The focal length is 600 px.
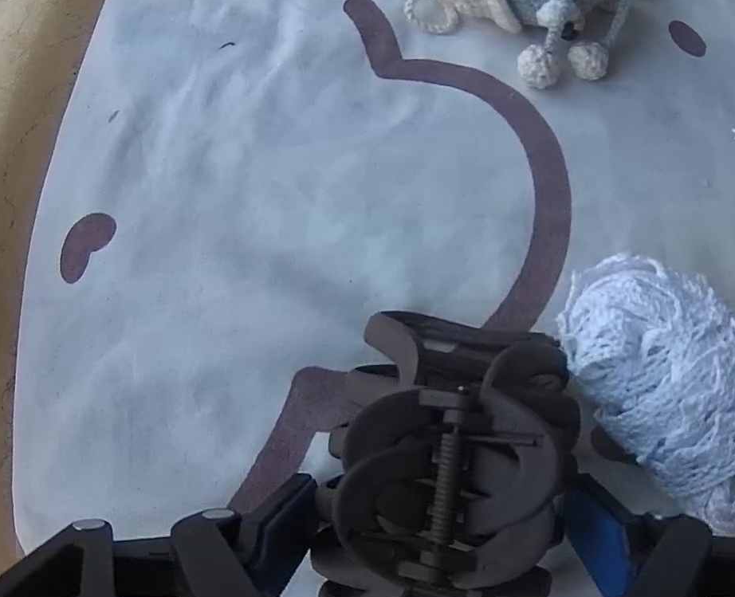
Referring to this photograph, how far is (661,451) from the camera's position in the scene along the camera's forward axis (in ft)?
0.421

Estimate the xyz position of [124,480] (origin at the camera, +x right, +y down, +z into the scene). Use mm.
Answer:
(-77, 55, 170)

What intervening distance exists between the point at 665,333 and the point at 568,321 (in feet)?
0.086

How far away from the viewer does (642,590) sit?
0.067 metres

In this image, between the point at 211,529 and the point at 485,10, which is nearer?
the point at 211,529

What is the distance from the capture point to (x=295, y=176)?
19.5 centimetres

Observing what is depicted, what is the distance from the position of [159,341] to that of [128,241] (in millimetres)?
41

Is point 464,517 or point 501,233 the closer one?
point 464,517

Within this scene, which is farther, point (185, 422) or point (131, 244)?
point (131, 244)

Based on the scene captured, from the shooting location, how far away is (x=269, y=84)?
0.687ft

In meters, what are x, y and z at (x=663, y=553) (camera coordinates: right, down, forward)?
(0.044, 0.038, 0.076)

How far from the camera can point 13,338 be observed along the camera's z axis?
0.247 meters

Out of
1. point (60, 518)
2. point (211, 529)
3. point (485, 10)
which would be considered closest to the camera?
point (211, 529)

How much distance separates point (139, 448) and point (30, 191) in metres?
0.180

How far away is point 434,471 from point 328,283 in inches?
3.15

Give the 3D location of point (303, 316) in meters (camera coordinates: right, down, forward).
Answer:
(-0.019, 0.005, 0.178)

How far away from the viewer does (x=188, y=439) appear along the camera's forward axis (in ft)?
0.561

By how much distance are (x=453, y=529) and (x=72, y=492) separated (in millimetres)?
132

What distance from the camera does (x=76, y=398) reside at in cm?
18.2

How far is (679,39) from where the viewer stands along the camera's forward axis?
0.201 meters

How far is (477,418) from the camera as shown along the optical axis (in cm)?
11.6

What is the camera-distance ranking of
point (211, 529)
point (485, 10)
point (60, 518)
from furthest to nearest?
point (485, 10)
point (60, 518)
point (211, 529)
